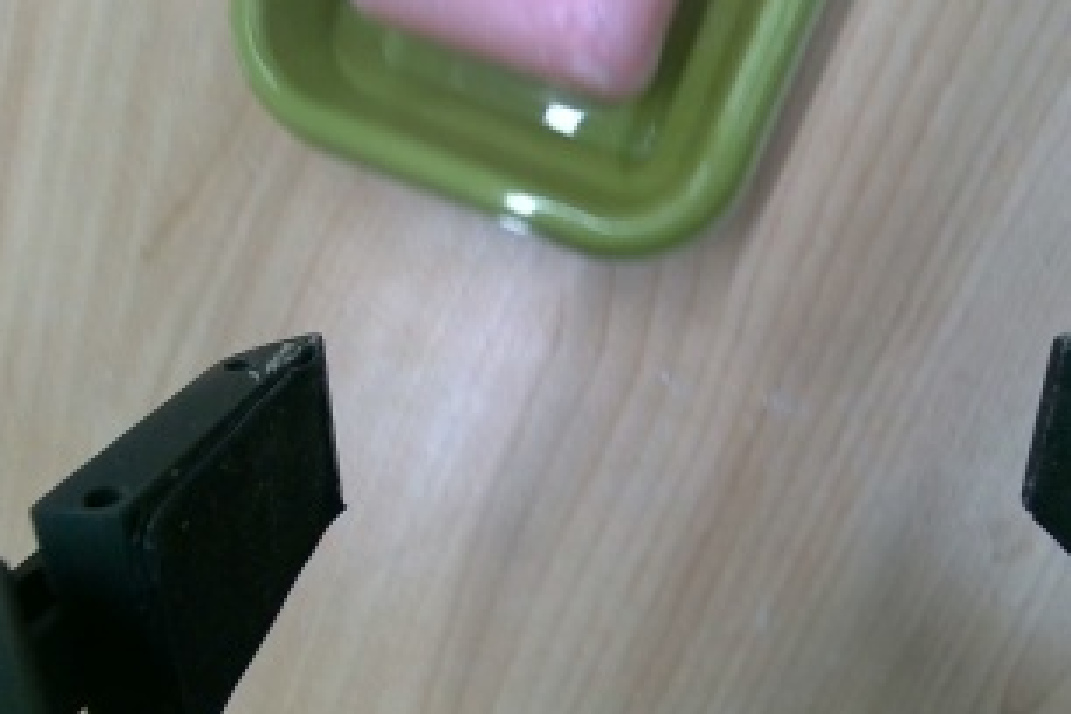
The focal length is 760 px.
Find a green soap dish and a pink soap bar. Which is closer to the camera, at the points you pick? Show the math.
Green soap dish: pixel (610, 176), depth ≈ 14.1 cm
Pink soap bar: pixel (554, 5), depth ≈ 11.5 cm
Depths: 11.5 < 14.1
Answer: pink soap bar
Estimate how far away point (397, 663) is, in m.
0.193
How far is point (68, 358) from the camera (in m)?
0.187
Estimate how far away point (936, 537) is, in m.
0.165
